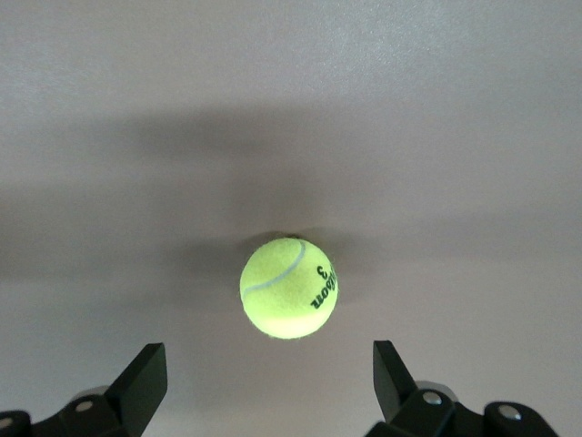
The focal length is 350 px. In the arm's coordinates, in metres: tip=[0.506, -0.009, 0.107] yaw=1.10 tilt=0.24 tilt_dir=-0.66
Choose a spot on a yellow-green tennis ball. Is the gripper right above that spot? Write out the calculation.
Yellow-green tennis ball: at (289, 289)
Going straight down, the gripper lands at: (279, 280)
Offset right in the image ~ 0.007 m
Offset up in the image ~ -0.004 m
Image right, in the arm's axes = (cos(yaw), sin(yaw)) = (cos(1.10), sin(1.10)) = (0.454, 0.891)
Image up, in the arm's axes = (-sin(yaw), cos(yaw)) = (-0.891, 0.454)
Move = offset right * image right + offset up * image up = 0.007 * (0.454, 0.891) + (-0.004) * (-0.891, 0.454) = (0.007, 0.004) m
Target = tip + move = (0.506, -0.009) + (0.007, 0.004) = (0.513, -0.005) m
Length of the move = sqrt(0.007**2 + 0.004**2) = 0.008 m
Lined up (within 0.02 m)? 0.008 < 0.02, so yes
